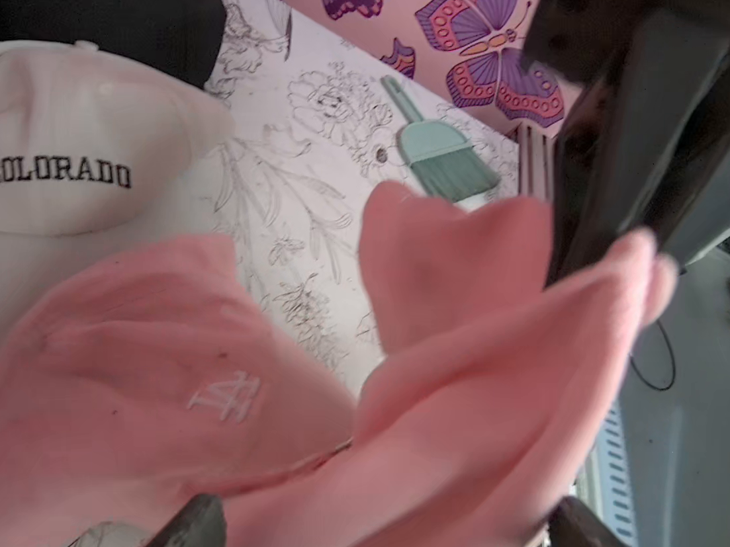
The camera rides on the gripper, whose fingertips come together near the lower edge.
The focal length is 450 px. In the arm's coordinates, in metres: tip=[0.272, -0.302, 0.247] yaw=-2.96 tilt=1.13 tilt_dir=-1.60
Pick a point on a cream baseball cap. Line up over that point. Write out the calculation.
Cream baseball cap: at (28, 151)
Going straight down, the gripper lands at: (387, 521)
Gap right in the picture ≈ -0.176 m
Gap up in the picture ≈ 0.208 m
Picture right, in the arm's axes = (cos(yaw), sin(yaw)) = (cos(-2.96), sin(-2.96)) = (-0.984, -0.181)
Picture up, in the arm's axes = (-sin(yaw), cos(yaw)) = (0.181, -0.984)
Move = gap right · picture right + gap up · picture up = -0.176 · (-0.984, -0.181) + 0.208 · (0.181, -0.984) = (0.211, -0.173) m
New position = tip + move = (0.272, -0.302) + (0.211, -0.173) = (0.483, -0.475) m
Distance to move = √(0.211² + (-0.173)²) = 0.273 m
Lined up already (within 0.02 m)? 0.273 ≥ 0.02, so no
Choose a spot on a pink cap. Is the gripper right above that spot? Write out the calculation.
Pink cap: at (142, 397)
Going straight down, the gripper lands at: (387, 521)
Gap right in the picture ≈ -0.073 m
Gap up in the picture ≈ 0.082 m
Picture right, in the arm's axes = (cos(yaw), sin(yaw)) = (cos(-2.96), sin(-2.96)) = (-0.984, -0.181)
Picture up, in the arm's axes = (-sin(yaw), cos(yaw)) = (0.181, -0.984)
Move = gap right · picture right + gap up · picture up = -0.073 · (-0.984, -0.181) + 0.082 · (0.181, -0.984) = (0.087, -0.067) m
New position = tip + move = (0.272, -0.302) + (0.087, -0.067) = (0.359, -0.369) m
Distance to move = √(0.087² + (-0.067)²) = 0.110 m
Lined up (within 0.02 m)? 0.110 ≥ 0.02, so no
